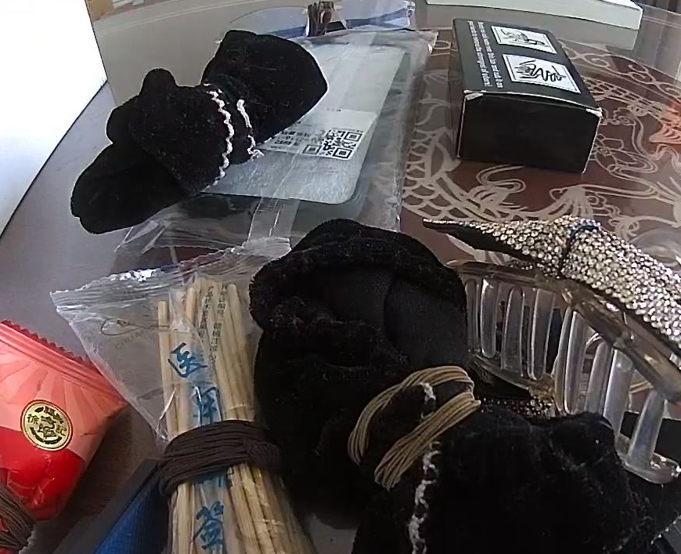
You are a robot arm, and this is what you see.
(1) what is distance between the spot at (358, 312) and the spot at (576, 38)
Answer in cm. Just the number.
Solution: 34.2
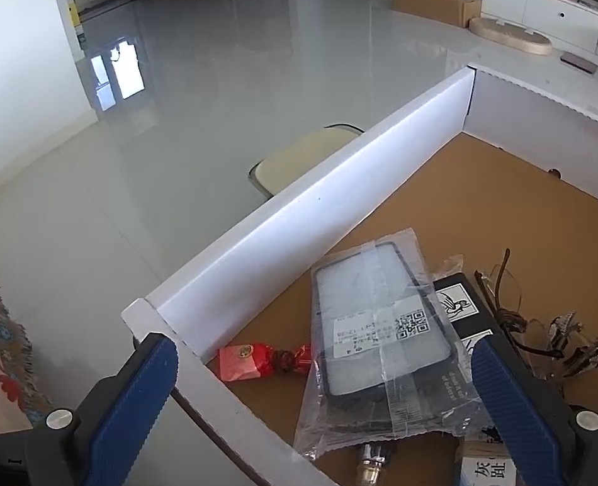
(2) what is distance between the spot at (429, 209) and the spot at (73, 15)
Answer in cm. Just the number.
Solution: 363.3
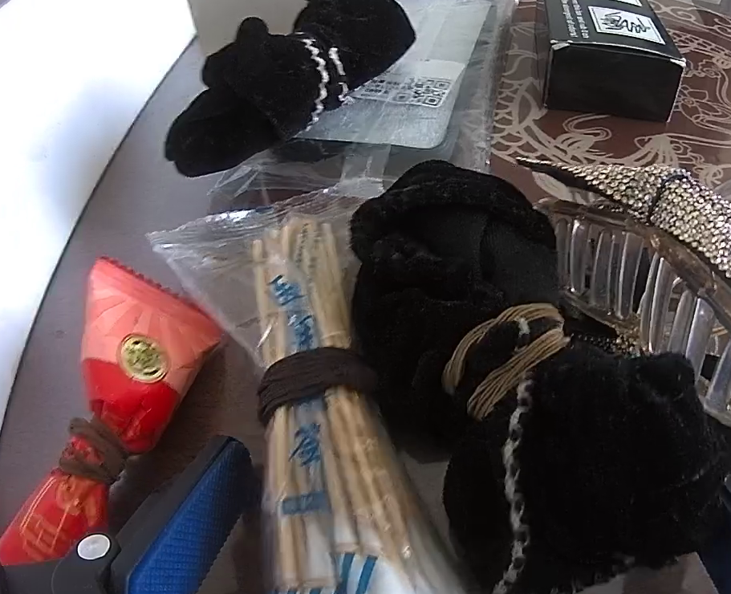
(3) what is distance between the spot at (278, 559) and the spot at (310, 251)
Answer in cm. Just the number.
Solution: 7.9
